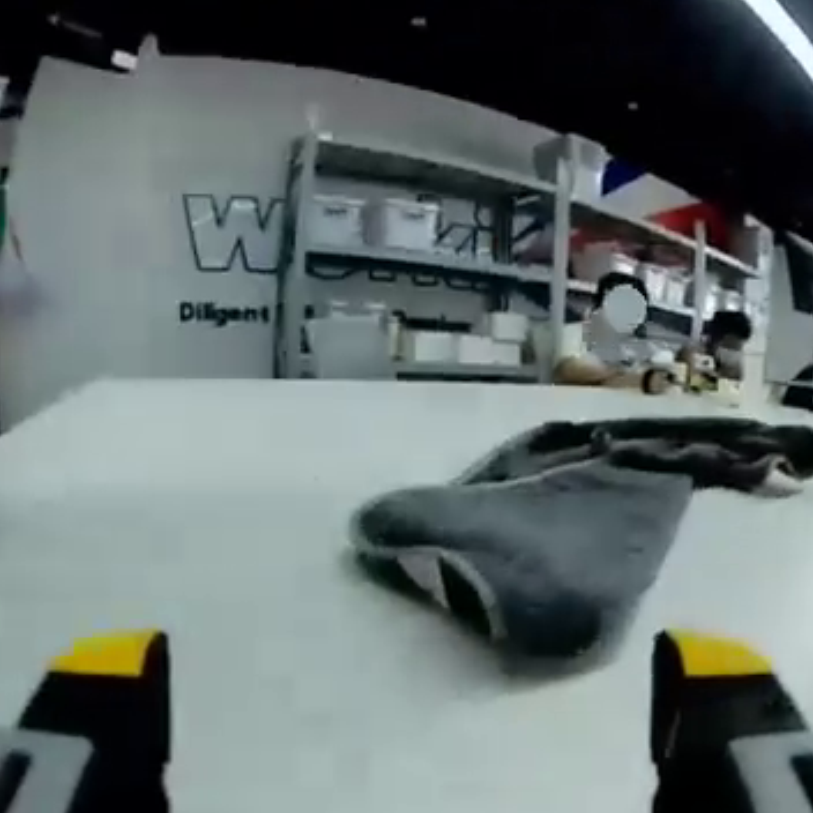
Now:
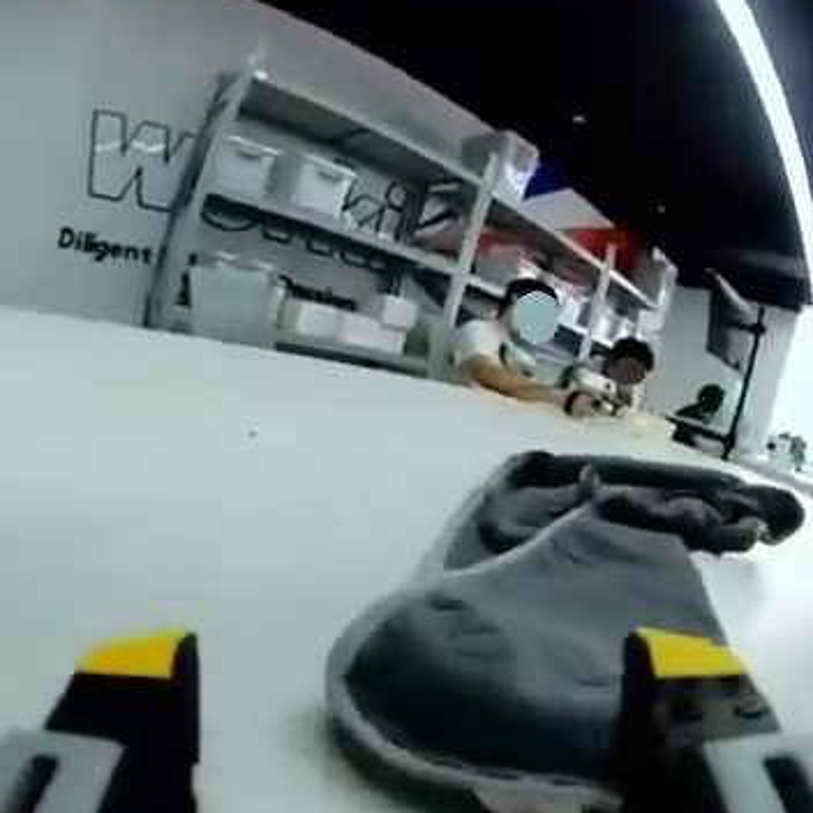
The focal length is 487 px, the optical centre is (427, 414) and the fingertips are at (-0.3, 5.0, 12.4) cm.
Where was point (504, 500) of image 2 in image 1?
[517, 461]
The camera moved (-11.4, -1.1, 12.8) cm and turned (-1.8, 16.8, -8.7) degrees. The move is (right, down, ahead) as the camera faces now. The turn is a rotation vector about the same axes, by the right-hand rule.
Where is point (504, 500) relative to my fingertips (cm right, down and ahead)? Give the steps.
Same point in image 1: (517, 461)
Lens distortion: small
Corrected for the turn = (517, 461) rotated by (1.8, -16.8, 8.7) degrees = (367, 447)
Disparity in x = 367 - 504 = -137 px
Pixels from centre = 367 - 427 = -60 px
Depth = (focal length * move right - pixels from centre * move ahead) / disparity = (487 * (-11.4) - (-60) * 12.8) / (-137) = (-5551.8 - (-768)) / (-137) = -4783.8 / (-137) = 34.9 cm
Right of the camera ~ 5.7 cm
Down from the camera ~ 6.3 cm
From the fingertips = (right, down, depth) - fingertips = (5.7, 6.3, 34.9) - (-0.3, 5.0, 12.4) = (6.0, 1.3, 22.5) cm
Would closing now pinch that exact spot? no
